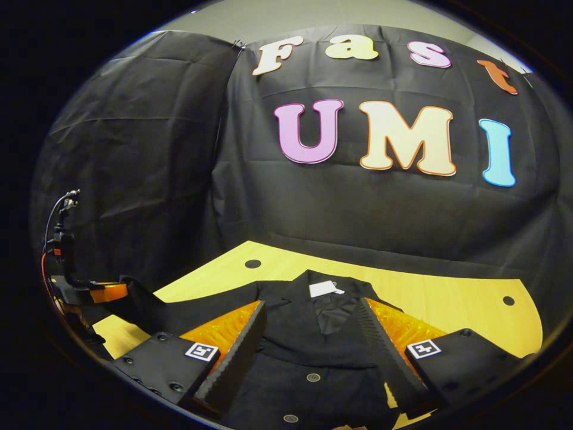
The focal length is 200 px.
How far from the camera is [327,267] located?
581 millimetres

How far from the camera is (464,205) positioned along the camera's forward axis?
491mm

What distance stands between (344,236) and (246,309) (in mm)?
682

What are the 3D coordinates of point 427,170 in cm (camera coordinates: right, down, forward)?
(47.7, -19.2, 54.2)

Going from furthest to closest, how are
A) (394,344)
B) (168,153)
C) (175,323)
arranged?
1. (168,153)
2. (175,323)
3. (394,344)

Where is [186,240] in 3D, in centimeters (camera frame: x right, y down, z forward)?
(-48.5, 12.7, 85.3)

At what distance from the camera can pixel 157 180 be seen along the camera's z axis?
2.234 feet

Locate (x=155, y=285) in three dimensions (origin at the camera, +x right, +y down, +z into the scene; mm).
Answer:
(-610, 331, 687)

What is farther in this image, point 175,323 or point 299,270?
point 299,270

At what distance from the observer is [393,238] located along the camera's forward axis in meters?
0.66

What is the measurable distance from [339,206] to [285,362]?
0.63 metres

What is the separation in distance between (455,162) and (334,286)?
63.4cm

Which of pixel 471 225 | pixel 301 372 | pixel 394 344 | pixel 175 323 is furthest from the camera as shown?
pixel 471 225

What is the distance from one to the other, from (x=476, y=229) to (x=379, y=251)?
42.1 centimetres

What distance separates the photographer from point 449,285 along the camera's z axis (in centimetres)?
39.1

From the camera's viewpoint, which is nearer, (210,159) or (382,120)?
(382,120)

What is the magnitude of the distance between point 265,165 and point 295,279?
579mm

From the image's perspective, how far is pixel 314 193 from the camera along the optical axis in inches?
30.55

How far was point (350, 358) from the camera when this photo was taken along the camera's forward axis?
8.91 inches

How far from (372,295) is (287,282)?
0.729ft

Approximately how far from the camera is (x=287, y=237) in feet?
2.90

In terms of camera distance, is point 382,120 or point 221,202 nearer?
point 382,120

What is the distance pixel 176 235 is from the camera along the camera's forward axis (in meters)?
0.80
